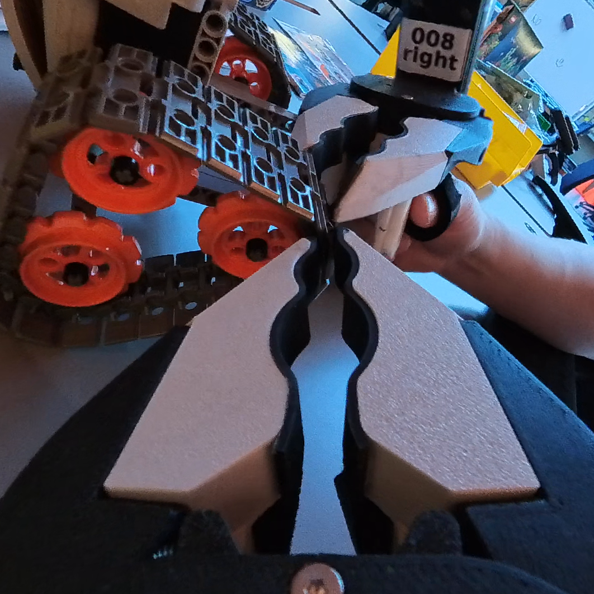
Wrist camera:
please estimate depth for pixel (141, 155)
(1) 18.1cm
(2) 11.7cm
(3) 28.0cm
(2)

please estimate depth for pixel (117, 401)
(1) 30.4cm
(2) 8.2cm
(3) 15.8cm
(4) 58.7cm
(2)

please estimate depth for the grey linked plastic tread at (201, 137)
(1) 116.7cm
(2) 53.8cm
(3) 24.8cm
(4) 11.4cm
(4)

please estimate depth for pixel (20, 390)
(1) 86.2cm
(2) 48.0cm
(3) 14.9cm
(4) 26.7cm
(3)

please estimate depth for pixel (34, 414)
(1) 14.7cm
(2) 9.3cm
(1)

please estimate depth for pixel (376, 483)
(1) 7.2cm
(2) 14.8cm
(1)

